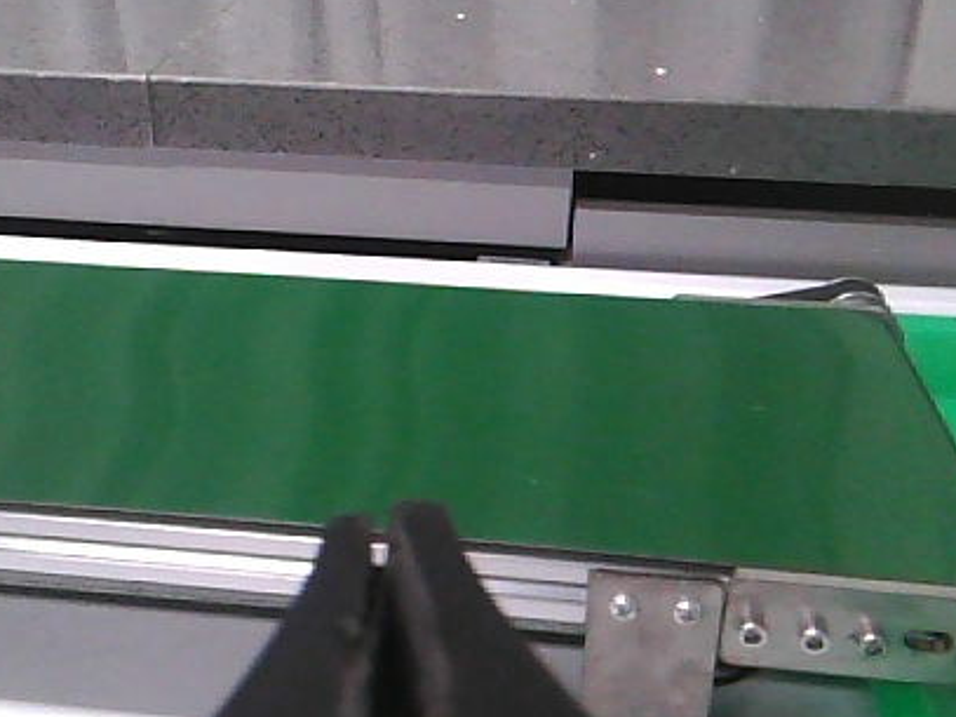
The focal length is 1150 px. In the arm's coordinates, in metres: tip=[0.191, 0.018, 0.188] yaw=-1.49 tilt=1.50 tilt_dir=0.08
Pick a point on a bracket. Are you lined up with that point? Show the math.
Bracket: pixel (651, 621)
Spot straight below the gripper: below the picture
Error right in the picture ≈ 0.069 m
Error up in the picture ≈ 0.144 m
Picture right, in the arm's axes = (cos(yaw), sin(yaw)) = (cos(-1.49), sin(-1.49)) = (0.081, -0.997)
Picture up, in the arm's axes = (-sin(yaw), cos(yaw)) = (0.997, 0.081)
Move = error right · picture right + error up · picture up = 0.069 · (0.081, -0.997) + 0.144 · (0.997, 0.081) = (0.149, -0.057) m
New position = tip + move = (0.191, 0.018) + (0.149, -0.057) = (0.340, -0.039) m
Distance to move = √(0.149² + (-0.057)²) = 0.160 m
Lined up (within 0.02 m)? 0.160 ≥ 0.02, so no
